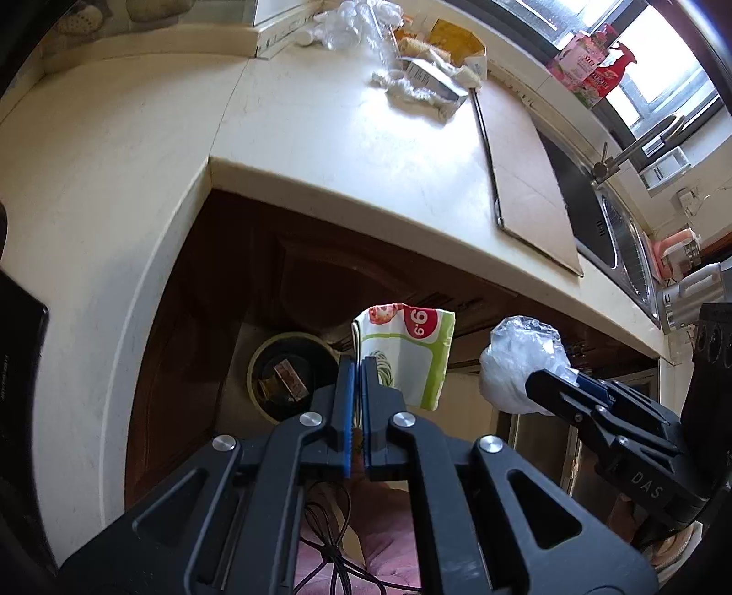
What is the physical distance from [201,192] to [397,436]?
0.22m

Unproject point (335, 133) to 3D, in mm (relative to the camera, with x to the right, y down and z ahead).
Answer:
(-23, -150, 234)

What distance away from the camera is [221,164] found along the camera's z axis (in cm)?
19.0

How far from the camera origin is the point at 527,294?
0.995 feet

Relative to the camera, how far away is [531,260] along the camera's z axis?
27.6cm

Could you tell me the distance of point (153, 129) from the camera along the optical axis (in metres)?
0.17

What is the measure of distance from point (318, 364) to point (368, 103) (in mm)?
710

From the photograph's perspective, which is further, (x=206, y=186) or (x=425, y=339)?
(x=206, y=186)

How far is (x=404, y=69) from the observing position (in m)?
0.29

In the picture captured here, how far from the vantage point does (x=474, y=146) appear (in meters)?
0.31

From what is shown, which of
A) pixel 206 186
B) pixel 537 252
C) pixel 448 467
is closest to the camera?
pixel 448 467

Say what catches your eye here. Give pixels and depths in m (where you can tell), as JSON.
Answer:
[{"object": "worktop", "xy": [320, 137], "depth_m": 0.227}, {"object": "round bin", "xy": [286, 375], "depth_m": 0.805}, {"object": "flat cardboard sheet", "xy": [522, 170], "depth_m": 0.328}, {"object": "folded food packet", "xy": [407, 353], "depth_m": 0.138}, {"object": "crumpled clear plastic bag", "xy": [522, 362]}]

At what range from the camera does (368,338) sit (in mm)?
136

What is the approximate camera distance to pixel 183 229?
0.18 m

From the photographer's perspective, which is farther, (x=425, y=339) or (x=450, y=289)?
(x=450, y=289)

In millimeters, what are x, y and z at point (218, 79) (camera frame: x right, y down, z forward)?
(-155, -234, 214)

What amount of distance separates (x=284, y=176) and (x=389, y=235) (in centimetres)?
10.4

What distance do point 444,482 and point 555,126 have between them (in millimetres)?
886
